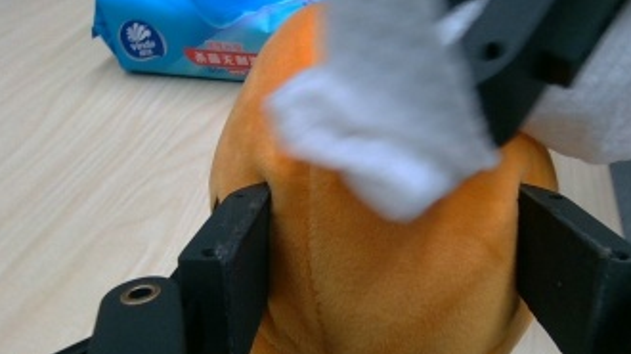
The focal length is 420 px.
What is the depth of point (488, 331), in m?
0.09
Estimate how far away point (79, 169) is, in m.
0.24
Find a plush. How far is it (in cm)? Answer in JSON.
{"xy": [396, 320], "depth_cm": 8.0}
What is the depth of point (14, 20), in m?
0.38
